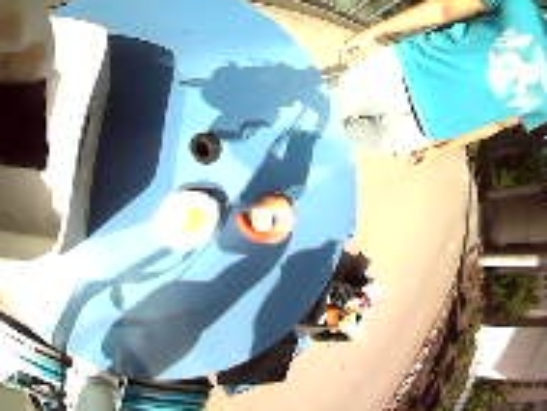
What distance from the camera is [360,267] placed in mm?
1975

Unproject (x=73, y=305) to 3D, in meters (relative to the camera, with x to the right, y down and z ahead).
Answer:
(-0.363, 0.202, 0.287)

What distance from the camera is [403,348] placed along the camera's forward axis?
277.8cm

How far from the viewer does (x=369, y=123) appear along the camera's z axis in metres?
0.801

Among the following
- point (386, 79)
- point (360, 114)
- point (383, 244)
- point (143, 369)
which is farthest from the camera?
point (383, 244)

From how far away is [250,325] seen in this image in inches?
20.06

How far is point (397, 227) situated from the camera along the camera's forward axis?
245.6 cm

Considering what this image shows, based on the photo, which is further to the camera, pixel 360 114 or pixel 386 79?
pixel 360 114

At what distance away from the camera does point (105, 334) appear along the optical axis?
319 millimetres

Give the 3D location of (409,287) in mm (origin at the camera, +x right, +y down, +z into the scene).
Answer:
(1891, 1169, 2709)

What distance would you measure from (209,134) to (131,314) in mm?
408

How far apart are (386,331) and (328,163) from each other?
2694 mm

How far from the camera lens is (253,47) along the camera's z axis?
0.526 meters

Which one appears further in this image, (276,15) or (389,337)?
(389,337)

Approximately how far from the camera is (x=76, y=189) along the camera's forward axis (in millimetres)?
217

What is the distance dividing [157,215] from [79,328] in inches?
11.29

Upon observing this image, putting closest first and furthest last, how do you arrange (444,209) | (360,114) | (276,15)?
1. (360,114)
2. (276,15)
3. (444,209)

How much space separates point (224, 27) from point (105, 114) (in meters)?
0.403

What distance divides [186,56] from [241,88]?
0.160 meters

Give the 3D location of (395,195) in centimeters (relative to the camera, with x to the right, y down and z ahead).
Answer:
(144.0, -9.1, 242.8)

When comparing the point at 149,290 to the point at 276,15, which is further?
the point at 276,15

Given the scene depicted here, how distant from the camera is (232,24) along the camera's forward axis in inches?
19.21

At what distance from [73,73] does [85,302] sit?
0.436 meters
